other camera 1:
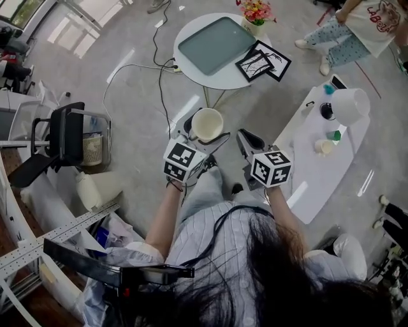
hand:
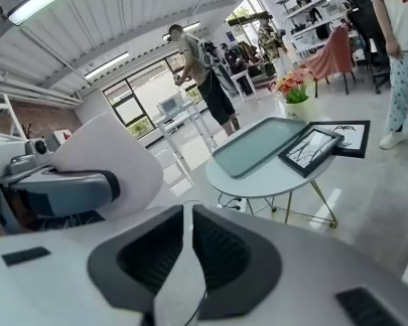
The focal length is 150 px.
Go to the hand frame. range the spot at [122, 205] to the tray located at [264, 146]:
0.51 meters
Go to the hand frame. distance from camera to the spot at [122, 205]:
0.12 meters
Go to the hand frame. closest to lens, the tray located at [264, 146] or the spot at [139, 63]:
The tray located at [264, 146]
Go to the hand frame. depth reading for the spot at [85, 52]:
2.06 meters
